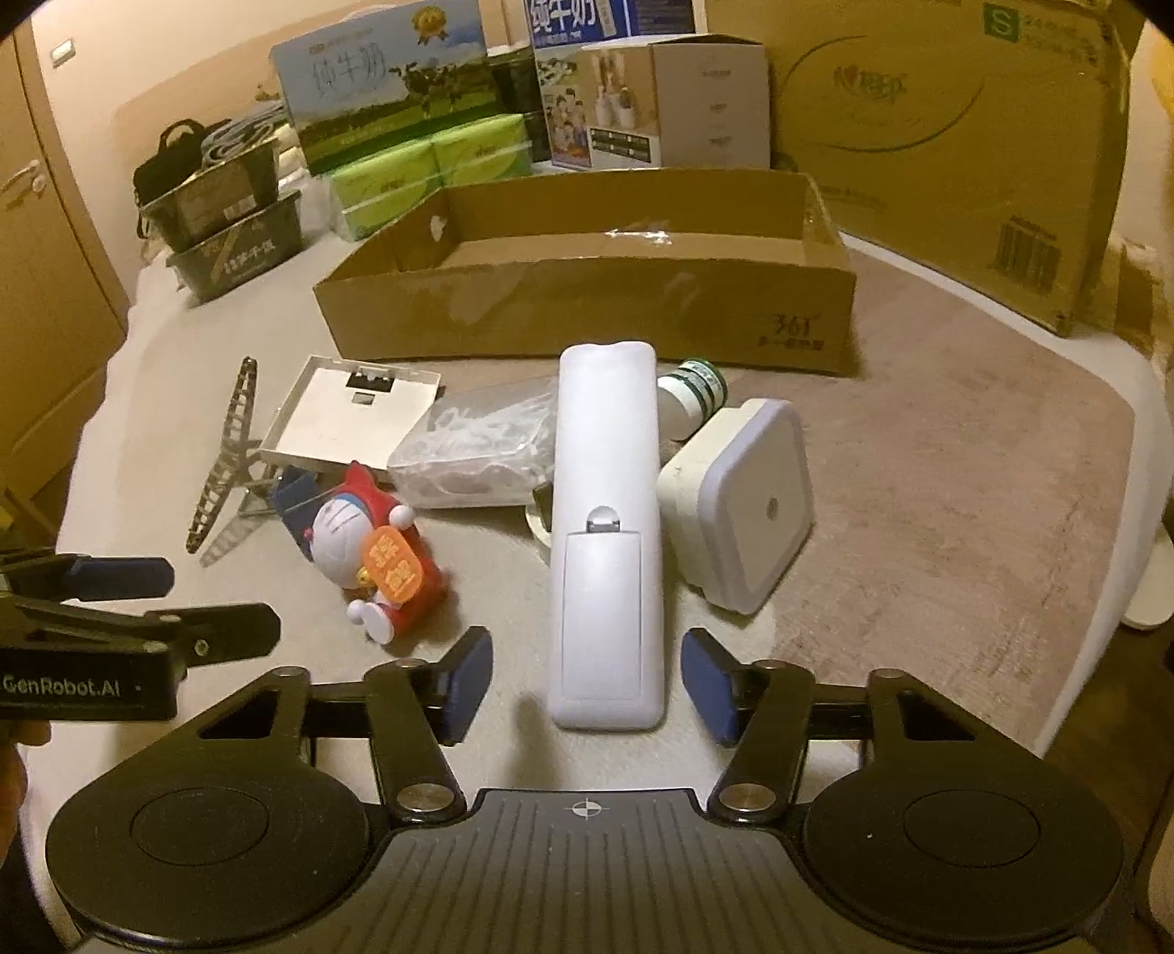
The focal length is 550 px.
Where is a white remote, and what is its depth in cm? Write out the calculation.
Position in the image: (605, 528)
Edges: (552, 535), (660, 536)
Size in the image = √((660 - 552)² + (536 - 535)²) = 108 px
True size ≈ 3.7 cm
Distance = focal length · true size / size in the image = 550 · 3.7 / 108 = 18.8 cm
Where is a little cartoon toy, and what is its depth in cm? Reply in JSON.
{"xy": [368, 548], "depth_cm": 19.4}
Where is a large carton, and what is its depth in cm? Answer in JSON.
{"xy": [960, 133], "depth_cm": 26.8}
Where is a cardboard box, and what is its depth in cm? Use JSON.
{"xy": [727, 266], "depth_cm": 24.9}
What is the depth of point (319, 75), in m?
0.440
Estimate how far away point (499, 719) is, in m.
0.182
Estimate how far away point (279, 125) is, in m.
0.885
